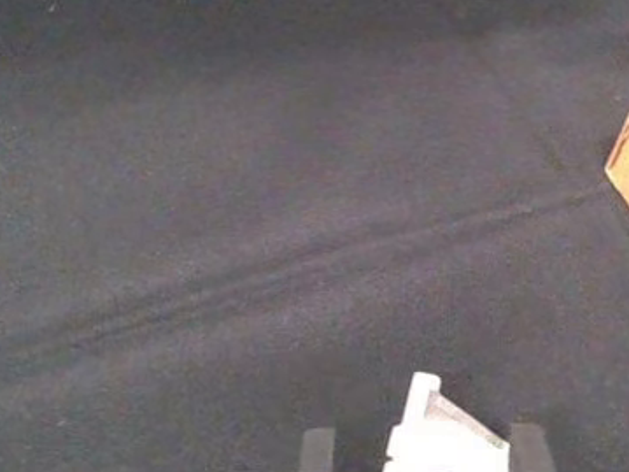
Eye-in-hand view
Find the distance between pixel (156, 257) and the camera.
Close to 9.5 in.
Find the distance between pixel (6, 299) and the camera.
Close to 9.2 in.
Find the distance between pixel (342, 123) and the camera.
Close to 10.7 in.
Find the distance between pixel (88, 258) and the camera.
Close to 9.5 in.
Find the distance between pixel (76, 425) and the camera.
Close to 8.3 in.
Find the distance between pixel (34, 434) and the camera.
Close to 8.3 in.
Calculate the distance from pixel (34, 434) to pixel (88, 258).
The distance is about 2.3 in.
